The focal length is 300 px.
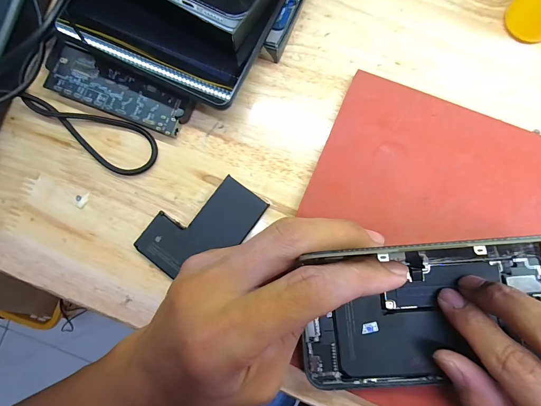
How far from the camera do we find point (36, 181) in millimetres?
211

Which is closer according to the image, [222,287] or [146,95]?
[222,287]

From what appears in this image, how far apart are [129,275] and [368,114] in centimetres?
19.1

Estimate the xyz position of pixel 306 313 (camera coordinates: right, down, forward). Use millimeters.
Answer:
(13, 40, 109)

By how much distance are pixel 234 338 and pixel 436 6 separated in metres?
0.251

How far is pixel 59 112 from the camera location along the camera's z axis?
8.41 inches

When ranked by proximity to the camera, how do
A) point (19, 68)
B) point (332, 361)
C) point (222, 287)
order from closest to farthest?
point (222, 287) < point (332, 361) < point (19, 68)

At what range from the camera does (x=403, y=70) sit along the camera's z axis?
208 millimetres

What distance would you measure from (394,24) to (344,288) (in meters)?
0.197

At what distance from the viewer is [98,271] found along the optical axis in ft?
0.662

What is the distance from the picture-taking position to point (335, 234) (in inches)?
5.08

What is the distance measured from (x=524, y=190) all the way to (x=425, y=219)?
0.216ft

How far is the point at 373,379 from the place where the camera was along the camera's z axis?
0.174 m

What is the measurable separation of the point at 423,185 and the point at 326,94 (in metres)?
0.089

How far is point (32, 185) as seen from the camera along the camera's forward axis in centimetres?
21.0

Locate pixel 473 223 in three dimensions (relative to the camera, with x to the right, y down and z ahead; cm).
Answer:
(12.6, 1.3, 18.5)

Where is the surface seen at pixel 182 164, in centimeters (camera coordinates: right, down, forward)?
(-6.1, -2.7, 20.8)

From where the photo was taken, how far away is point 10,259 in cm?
20.7

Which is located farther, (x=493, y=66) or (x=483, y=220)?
(x=493, y=66)

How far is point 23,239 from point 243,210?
0.157 m

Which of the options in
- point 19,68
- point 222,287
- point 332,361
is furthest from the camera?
point 19,68

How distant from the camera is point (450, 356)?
0.503ft

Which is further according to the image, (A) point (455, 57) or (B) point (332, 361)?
(A) point (455, 57)
